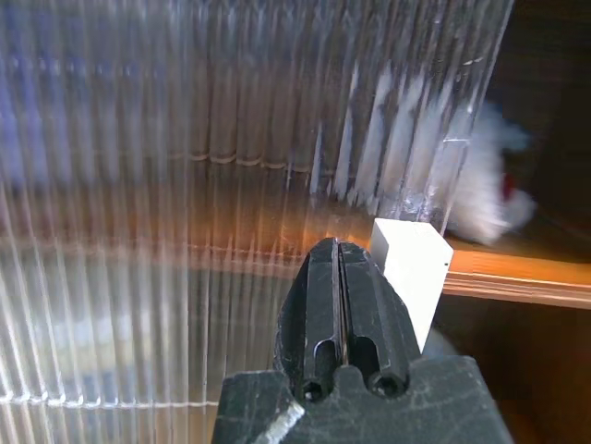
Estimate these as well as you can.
Q1. Is the point at (366,372) or is the point at (281,169) the farther one from the camera? Answer in JSON.
A1. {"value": "point at (281,169)"}

Q2. Where along the depth axis is the point at (470,71), counting from the camera in millimetres? Answer in JSON.
A2. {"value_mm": 121}

Q3. depth check: the point at (403,46) beyond the point at (385,344)? Answer in JSON.
A3. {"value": true}

